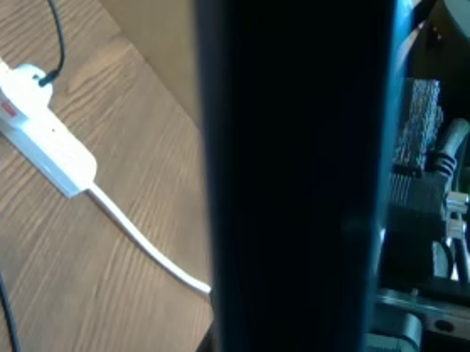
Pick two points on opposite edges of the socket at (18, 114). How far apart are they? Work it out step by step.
Actual size ≈ 6.6 cm
Edge pixels: (2, 131), (48, 86)
Size in pixels = √((48 − 2)² + (131 − 86)²) = 64 px
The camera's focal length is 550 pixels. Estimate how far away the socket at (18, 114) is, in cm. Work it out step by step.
Depth = focal length × actual size / size in pixels = 550 × 6.6 / 64 = 56.7 cm
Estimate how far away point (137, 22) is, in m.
0.94
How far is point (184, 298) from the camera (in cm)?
73.3
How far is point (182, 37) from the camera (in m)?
0.95
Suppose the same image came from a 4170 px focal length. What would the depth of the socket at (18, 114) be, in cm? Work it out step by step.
Depth = focal length × actual size / size in pixels = 4170 × 6.6 / 64 = 430.0 cm
